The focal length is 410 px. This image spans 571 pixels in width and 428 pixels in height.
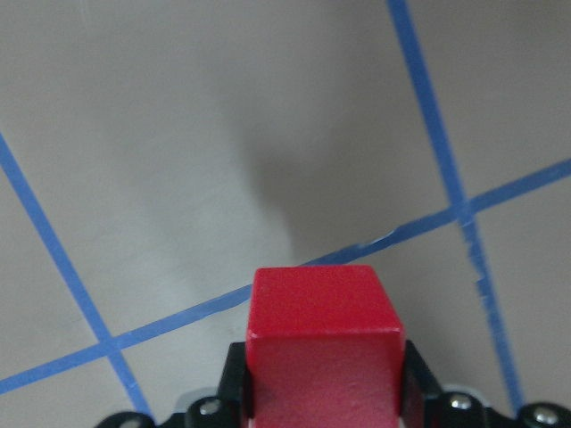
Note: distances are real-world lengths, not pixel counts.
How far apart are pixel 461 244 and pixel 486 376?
0.351 feet

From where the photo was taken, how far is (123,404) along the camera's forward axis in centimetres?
30.7

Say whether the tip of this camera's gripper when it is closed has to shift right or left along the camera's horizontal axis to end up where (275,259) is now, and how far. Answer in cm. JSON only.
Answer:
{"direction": "left", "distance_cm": 2.2}

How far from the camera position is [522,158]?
0.877 ft

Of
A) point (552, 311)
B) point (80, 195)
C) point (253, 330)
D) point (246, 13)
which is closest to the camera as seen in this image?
point (253, 330)

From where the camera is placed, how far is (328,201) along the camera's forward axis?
10.72 inches

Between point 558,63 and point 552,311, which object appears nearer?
point 558,63

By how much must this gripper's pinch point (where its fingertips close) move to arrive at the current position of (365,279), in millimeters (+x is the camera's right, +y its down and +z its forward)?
(19, -31, 9)

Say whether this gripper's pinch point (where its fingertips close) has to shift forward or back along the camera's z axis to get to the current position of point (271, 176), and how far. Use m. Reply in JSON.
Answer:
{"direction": "forward", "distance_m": 0.108}

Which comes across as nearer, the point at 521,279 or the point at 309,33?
the point at 309,33

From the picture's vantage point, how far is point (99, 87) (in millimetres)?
257

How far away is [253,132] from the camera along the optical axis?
0.263 m

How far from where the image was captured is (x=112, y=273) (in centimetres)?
28.3

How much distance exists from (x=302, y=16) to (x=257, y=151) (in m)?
0.085

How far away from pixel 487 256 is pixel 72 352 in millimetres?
301

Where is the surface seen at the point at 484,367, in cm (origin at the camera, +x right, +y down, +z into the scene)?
(14.3, 11.4, 30.2)

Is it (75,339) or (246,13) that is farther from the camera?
(75,339)

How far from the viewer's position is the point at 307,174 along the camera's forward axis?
268 millimetres

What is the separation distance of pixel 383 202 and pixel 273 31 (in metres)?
0.128

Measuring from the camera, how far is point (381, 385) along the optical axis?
0.133 meters

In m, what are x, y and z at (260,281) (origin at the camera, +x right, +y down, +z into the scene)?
(-0.012, 0.028, 0.171)

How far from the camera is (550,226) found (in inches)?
10.95

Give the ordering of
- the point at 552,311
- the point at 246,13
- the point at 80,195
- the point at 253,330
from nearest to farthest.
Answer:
1. the point at 253,330
2. the point at 246,13
3. the point at 80,195
4. the point at 552,311

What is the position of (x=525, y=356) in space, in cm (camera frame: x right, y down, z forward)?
(17.3, 10.5, 30.1)

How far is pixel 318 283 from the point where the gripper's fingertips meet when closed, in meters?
0.031

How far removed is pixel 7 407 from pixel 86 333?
9.2cm

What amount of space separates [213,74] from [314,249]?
13.0 centimetres
